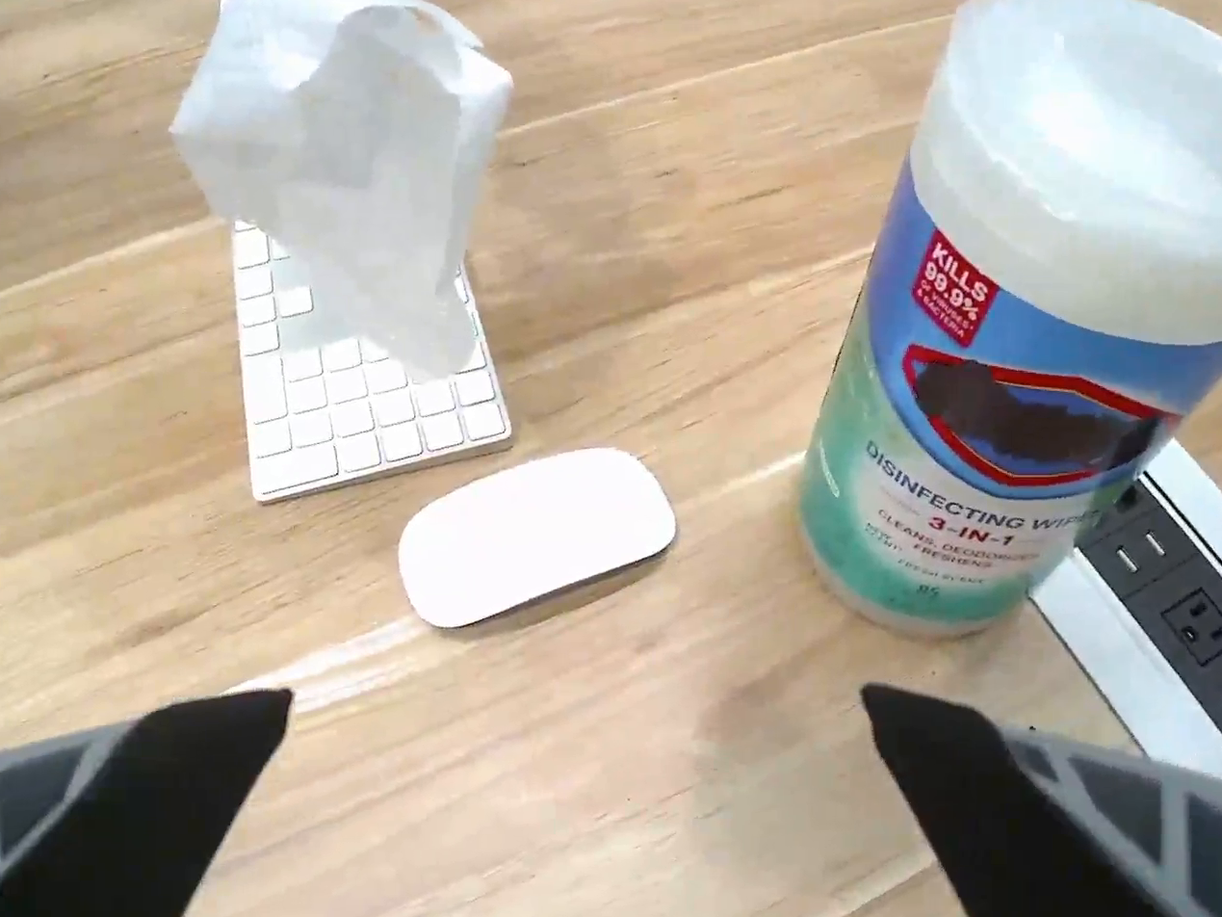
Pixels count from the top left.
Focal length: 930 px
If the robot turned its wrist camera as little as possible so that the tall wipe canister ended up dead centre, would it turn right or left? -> Right
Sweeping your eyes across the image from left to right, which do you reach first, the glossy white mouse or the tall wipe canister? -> The glossy white mouse
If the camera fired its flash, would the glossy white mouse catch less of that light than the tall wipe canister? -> Yes
